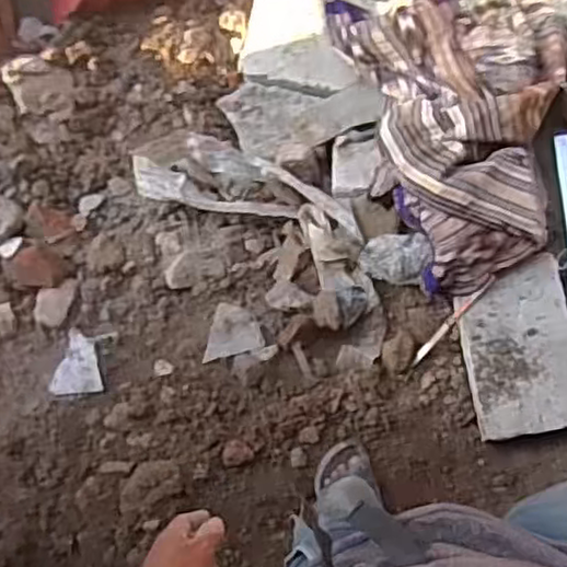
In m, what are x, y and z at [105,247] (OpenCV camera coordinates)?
(-0.329, -0.062, 1.438)

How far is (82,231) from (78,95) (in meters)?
0.272

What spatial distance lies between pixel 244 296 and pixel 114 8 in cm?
64.3

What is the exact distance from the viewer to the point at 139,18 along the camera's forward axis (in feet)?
5.176

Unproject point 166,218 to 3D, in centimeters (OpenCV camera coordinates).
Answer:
(-21.9, -12.0, 146.4)

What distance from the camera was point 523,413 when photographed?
1250 mm

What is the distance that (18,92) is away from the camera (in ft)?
4.813

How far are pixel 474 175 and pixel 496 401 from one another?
395mm

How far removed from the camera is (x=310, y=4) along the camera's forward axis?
4.969ft

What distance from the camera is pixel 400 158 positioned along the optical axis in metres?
1.313

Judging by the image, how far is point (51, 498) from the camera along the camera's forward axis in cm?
132.1

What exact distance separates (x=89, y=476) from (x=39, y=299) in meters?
0.341

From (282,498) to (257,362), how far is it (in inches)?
9.86

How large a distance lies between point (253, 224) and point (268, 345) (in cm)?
25.6

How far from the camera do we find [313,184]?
4.781 feet

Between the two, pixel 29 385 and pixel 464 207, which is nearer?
pixel 464 207

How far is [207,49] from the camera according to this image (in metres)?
1.597

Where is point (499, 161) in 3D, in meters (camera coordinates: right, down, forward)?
(0.377, -0.209, 1.268)

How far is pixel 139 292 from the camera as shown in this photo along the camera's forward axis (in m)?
1.432
